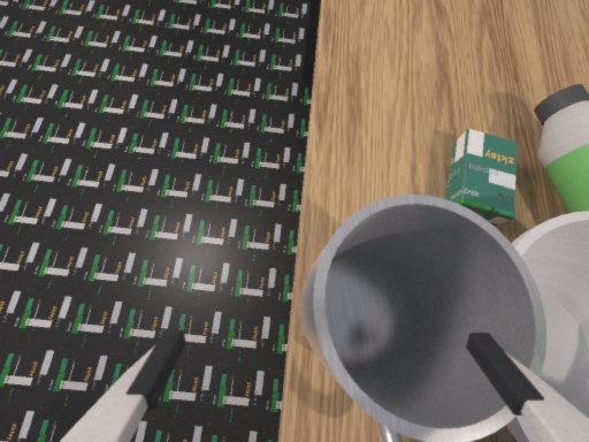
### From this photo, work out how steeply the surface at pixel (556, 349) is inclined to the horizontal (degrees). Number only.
0

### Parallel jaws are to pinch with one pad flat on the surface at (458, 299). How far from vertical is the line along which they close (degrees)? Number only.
88

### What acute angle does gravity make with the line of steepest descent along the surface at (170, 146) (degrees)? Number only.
90

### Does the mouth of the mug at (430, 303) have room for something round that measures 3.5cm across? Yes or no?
yes

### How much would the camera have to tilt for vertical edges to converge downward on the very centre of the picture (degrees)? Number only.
18

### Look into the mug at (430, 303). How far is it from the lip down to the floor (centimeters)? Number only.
8.6

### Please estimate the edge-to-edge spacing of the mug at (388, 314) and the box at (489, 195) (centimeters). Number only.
5.8

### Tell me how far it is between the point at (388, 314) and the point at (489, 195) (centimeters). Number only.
10.7

